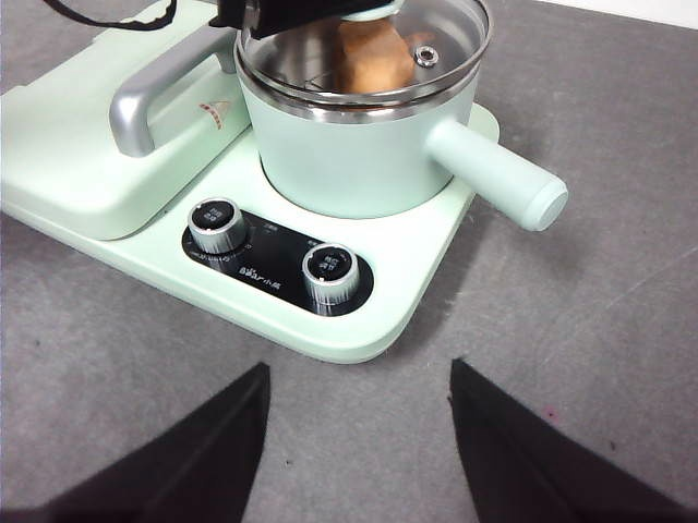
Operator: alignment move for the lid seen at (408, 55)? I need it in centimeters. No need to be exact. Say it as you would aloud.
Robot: Three centimetres right / eight centimetres up.
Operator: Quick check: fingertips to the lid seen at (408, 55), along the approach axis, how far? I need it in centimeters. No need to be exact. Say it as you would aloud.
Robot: Twenty-four centimetres.
